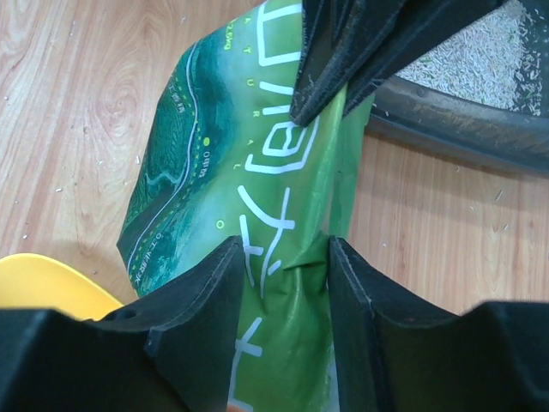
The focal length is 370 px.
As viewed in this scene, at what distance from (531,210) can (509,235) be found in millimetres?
45

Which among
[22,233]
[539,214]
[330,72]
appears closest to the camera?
[330,72]

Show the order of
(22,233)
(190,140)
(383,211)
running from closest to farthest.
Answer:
(190,140)
(22,233)
(383,211)

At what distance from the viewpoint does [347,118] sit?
0.17 meters

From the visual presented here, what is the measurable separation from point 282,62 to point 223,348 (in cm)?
11.3

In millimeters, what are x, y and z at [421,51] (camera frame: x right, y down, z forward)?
(46, -48, 112)

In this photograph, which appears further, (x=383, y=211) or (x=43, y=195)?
(x=383, y=211)

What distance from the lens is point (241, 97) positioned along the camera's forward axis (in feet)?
0.55

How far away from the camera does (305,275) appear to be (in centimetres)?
12.8

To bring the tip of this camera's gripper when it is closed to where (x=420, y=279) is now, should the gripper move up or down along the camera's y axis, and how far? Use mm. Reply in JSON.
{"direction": "down", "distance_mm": 55}

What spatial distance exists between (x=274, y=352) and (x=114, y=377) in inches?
3.42

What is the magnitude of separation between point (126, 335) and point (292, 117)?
0.385 ft

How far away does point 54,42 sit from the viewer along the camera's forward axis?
292 mm

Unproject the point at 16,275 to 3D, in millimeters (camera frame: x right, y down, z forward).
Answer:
(-157, 42, 226)

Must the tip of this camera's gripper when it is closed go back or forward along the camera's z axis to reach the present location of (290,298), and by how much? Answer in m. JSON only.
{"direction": "back", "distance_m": 0.023}

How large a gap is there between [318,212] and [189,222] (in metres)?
0.07

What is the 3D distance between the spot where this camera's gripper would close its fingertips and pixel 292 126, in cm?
5.1

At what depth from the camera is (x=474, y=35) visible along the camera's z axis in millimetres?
403

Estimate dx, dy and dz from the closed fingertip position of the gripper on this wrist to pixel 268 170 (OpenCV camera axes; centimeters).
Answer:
(0.0, -3.2, 0.3)

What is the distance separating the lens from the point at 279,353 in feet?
0.41

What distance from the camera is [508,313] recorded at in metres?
0.04

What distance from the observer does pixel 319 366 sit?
12.8 centimetres

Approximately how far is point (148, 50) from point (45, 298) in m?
0.21

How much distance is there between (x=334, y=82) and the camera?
0.407 ft

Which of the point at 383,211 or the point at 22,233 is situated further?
the point at 383,211

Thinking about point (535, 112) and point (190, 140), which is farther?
point (535, 112)

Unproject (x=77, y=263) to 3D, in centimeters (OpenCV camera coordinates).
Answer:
(-14.9, 4.3, 28.1)
